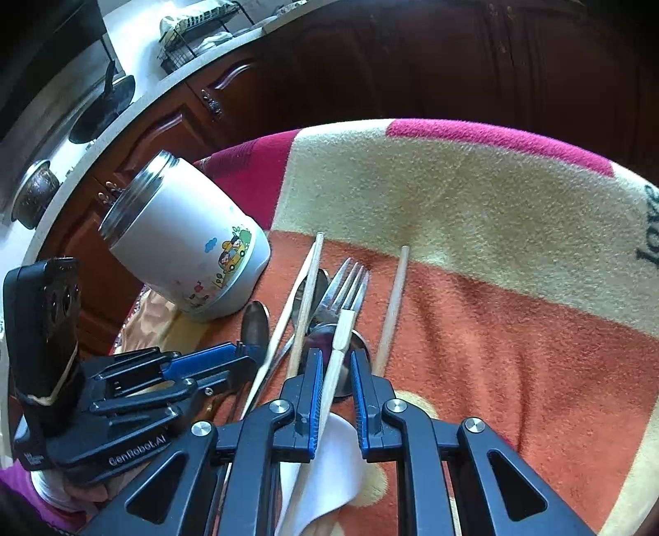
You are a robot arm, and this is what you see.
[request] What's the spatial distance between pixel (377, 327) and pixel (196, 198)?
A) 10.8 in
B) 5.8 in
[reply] B) 5.8 in
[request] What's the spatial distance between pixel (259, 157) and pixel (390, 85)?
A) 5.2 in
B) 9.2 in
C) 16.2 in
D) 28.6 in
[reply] D) 28.6 in
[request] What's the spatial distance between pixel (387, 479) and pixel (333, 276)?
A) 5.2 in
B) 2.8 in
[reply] A) 5.2 in
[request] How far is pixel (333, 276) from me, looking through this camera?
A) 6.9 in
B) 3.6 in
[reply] A) 6.9 in
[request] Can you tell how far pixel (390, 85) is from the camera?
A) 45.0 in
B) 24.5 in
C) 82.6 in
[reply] B) 24.5 in
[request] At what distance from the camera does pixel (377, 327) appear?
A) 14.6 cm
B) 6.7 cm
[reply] A) 14.6 cm
